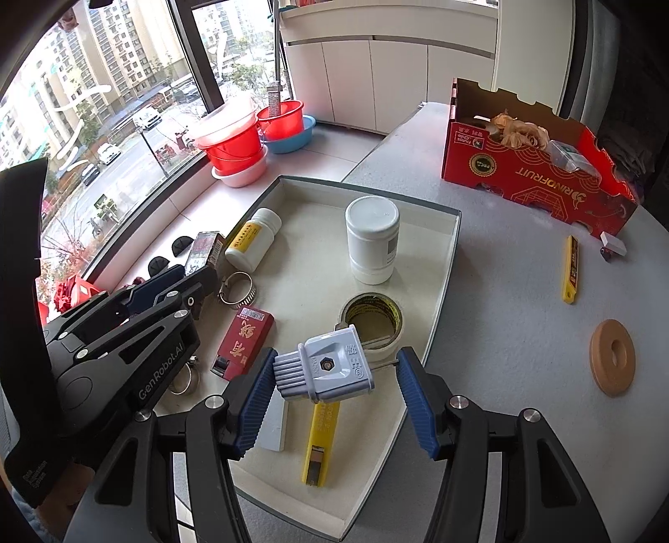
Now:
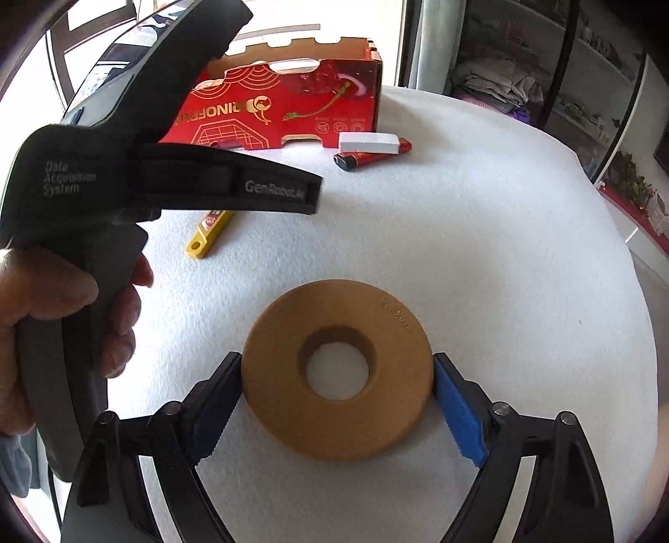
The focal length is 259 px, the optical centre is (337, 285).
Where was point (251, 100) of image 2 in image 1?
[577, 193]
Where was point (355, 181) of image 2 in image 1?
[612, 271]
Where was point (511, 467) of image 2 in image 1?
on the gripper
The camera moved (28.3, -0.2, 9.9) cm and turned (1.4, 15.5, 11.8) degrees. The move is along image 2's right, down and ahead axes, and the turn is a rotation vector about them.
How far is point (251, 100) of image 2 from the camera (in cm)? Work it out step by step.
Same point in image 1: (577, 193)
Lens distortion: too large to triangulate
Estimated depth ≈ 17.4 cm
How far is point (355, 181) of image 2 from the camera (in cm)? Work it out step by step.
Same point in image 1: (612, 271)
Lens distortion: too large to triangulate
Estimated depth ≈ 18.9 cm
